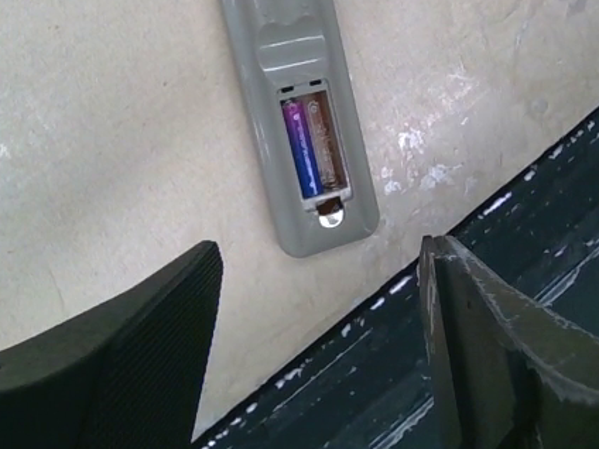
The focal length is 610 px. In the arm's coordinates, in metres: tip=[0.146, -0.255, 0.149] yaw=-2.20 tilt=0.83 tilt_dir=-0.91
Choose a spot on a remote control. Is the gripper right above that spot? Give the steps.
Remote control: pixel (297, 105)
Spot straight below the gripper: (253, 180)
Gap right in the image ≈ 0.016 m
Gap up in the image ≈ 0.035 m
Image right, in the arm's axes = (cos(yaw), sin(yaw)) = (cos(-2.20), sin(-2.20)) = (-0.589, -0.808)
Image up, in the arm's axes = (-sin(yaw), cos(yaw)) = (0.808, -0.589)
Move = gap right × image right + gap up × image up = 0.016 × (-0.589, -0.808) + 0.035 × (0.808, -0.589) = (0.019, -0.034) m
Goal = tip + move = (0.146, -0.255) + (0.019, -0.034) = (0.165, -0.289) m
Length of the move = √(0.019² + (-0.034)²) = 0.039 m
Lined up (within 0.02 m)? 0.039 ≥ 0.02, so no
